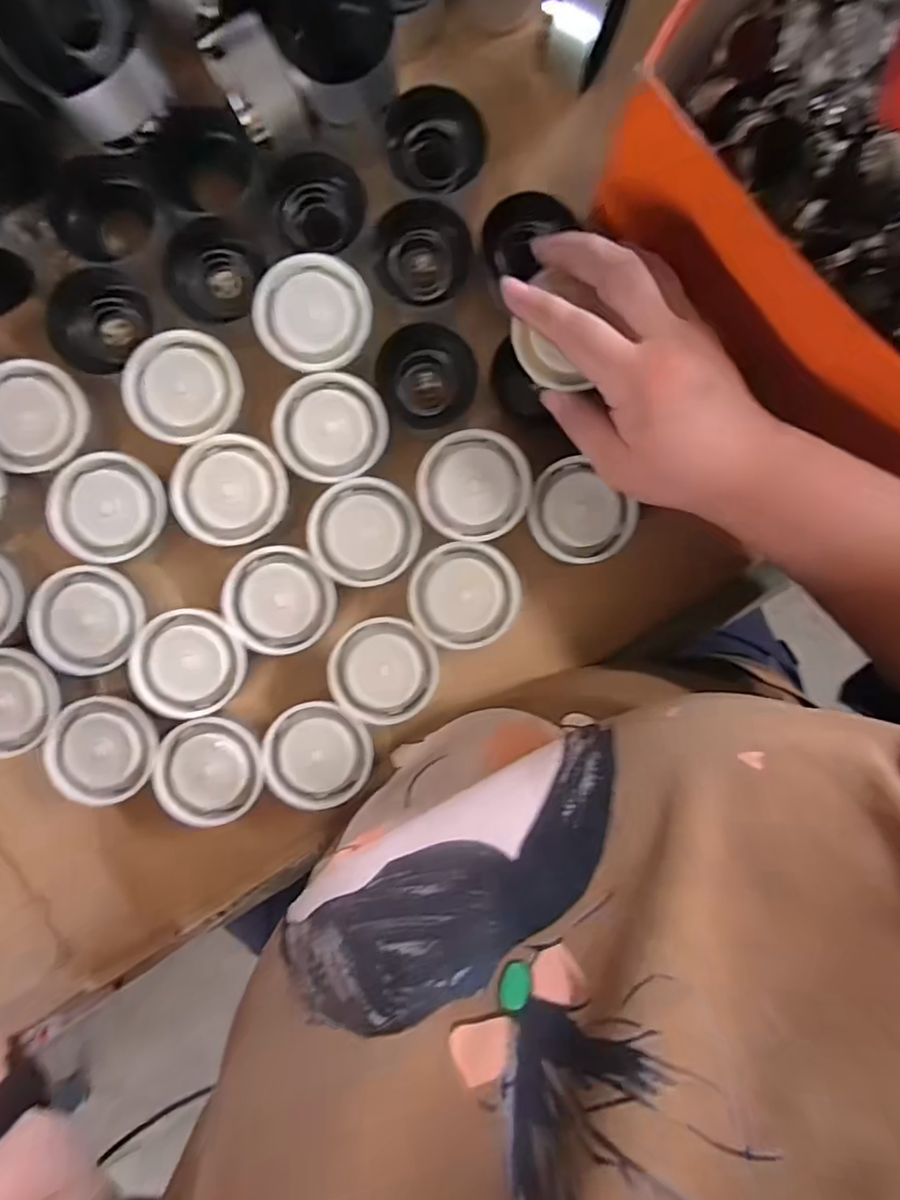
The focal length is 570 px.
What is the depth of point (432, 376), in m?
0.35
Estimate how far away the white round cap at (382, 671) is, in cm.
35.3
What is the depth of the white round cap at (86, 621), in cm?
33.0
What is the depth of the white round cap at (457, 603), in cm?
33.4
